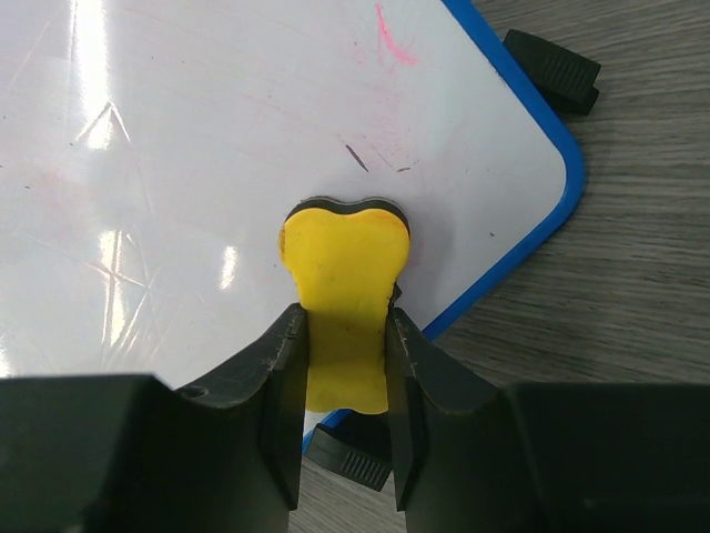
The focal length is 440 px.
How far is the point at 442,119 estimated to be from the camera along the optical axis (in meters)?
0.140

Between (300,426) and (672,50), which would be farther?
(672,50)

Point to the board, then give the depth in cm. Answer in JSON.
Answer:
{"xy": [168, 167], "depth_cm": 15.0}

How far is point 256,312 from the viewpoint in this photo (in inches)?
6.39

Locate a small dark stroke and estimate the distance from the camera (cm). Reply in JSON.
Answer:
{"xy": [355, 156], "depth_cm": 14.5}

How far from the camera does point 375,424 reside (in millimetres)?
177

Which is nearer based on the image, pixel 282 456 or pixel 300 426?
pixel 282 456

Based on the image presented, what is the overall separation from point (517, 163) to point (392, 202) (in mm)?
43

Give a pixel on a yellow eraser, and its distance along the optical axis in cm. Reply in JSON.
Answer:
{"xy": [345, 279], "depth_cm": 13.1}

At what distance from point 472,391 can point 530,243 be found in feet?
0.289

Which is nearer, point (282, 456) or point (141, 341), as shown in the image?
point (282, 456)

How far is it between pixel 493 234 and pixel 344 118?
0.064 m

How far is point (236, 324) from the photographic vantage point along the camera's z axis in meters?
0.164

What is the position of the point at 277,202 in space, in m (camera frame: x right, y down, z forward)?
(-0.027, -0.022, 0.151)

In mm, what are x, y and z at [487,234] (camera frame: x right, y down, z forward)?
(45, -11, 150)

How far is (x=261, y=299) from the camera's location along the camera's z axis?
16.1cm

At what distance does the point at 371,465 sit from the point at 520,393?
0.143m

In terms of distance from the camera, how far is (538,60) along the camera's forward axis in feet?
0.457

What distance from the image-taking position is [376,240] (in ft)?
0.416

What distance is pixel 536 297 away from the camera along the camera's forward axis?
0.513 ft
